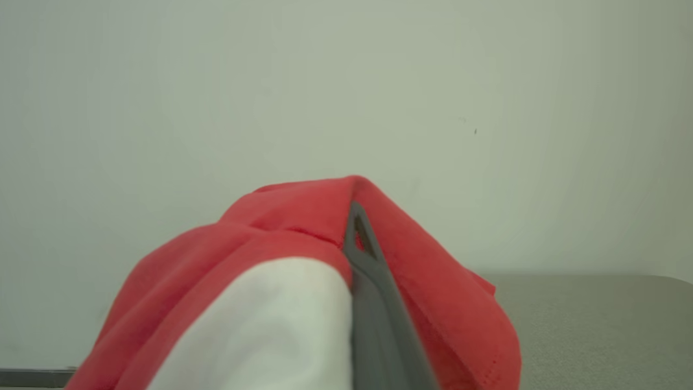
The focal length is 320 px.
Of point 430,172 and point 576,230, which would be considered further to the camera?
point 576,230

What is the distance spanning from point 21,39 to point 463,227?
2.255 ft

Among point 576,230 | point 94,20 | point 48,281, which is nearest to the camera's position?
point 94,20

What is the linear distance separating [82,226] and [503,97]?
2.180 ft

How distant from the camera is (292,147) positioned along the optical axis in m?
0.462

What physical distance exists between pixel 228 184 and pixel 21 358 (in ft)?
1.789

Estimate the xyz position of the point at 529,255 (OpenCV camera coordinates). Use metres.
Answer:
(0.356, 0.119, 0.641)

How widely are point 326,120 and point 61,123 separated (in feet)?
1.154

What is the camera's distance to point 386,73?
0.446 metres

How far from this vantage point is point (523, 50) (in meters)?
0.472

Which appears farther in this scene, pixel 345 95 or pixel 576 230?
pixel 576 230

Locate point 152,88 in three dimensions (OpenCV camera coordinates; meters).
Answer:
(-0.249, -0.138, 0.395)

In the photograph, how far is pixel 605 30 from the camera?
0.484 metres

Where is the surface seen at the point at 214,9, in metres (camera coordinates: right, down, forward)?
(-0.158, -0.224, 0.375)

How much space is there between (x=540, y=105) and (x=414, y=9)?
0.253m

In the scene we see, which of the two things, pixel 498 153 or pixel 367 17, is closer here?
pixel 367 17

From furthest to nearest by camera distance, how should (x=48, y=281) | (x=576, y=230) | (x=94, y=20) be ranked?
(x=576, y=230)
(x=48, y=281)
(x=94, y=20)

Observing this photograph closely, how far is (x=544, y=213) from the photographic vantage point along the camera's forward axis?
0.604 meters

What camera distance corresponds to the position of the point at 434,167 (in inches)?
20.51

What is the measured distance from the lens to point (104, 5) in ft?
1.142

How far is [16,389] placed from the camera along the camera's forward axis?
49.7 cm

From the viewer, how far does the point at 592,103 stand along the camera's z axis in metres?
0.531

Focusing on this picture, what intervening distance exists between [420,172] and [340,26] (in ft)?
0.800
